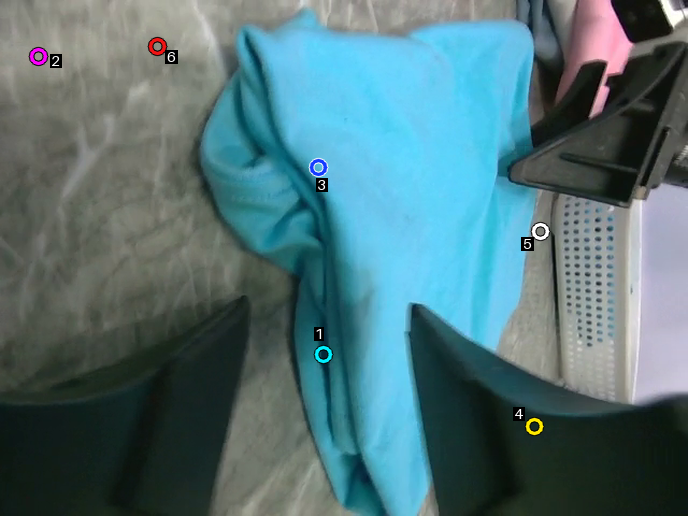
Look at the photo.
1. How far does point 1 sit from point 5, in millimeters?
Roughly 414 mm
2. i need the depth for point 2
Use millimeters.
Roughly 102 mm
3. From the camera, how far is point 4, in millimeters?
Roughly 52 mm
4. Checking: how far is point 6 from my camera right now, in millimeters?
Roughly 126 mm
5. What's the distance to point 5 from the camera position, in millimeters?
Roughly 497 mm
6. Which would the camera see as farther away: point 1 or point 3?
Point 1
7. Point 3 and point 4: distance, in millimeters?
Roughly 111 mm
